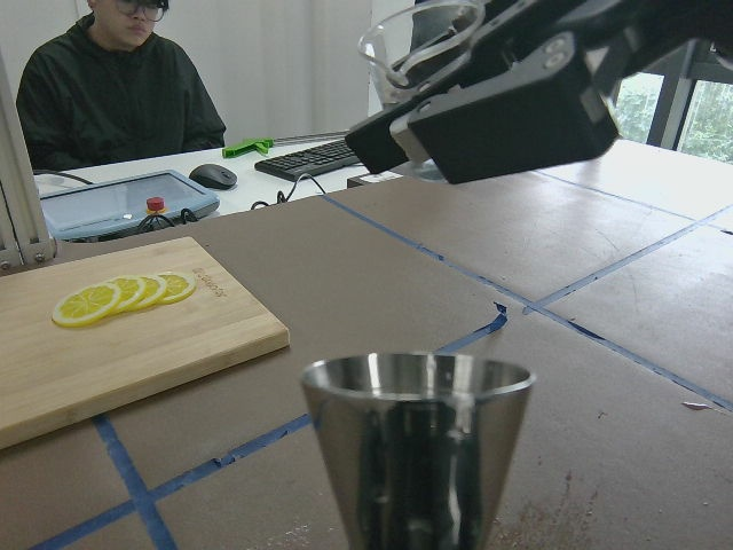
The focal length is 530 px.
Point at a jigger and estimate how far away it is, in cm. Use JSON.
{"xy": [418, 429], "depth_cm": 9.7}
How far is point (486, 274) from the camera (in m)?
0.61
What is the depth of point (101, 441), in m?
0.37
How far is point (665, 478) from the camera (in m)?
0.35
